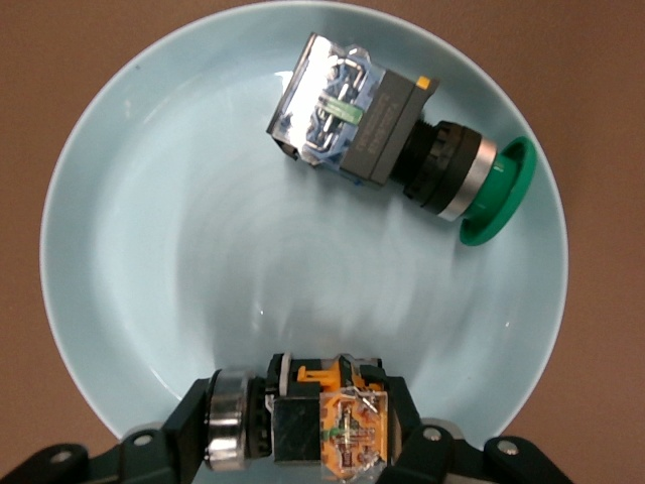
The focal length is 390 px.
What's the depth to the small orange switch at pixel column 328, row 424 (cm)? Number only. 13.1
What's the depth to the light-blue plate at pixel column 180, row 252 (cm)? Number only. 15.3
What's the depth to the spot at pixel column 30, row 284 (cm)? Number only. 16.0
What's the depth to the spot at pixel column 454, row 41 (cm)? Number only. 14.2
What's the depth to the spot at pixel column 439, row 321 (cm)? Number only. 15.6
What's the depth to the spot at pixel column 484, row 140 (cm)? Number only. 12.1
